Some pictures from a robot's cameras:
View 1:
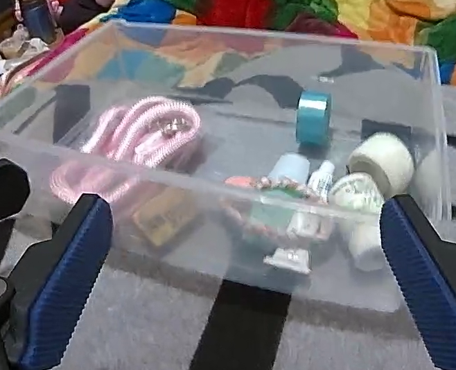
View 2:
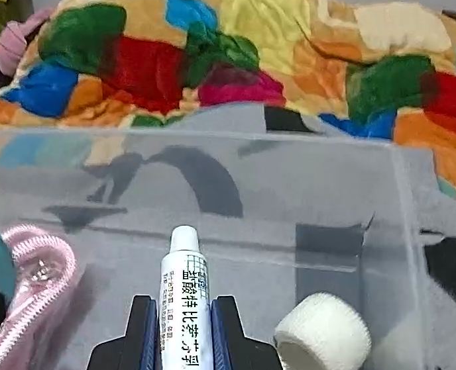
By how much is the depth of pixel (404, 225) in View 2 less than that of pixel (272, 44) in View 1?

14.8 centimetres

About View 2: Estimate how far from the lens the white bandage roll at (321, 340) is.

roughly 14.4 centimetres

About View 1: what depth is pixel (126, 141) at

roughly 28.2 centimetres

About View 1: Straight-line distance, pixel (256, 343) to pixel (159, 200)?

roughly 8.3 centimetres

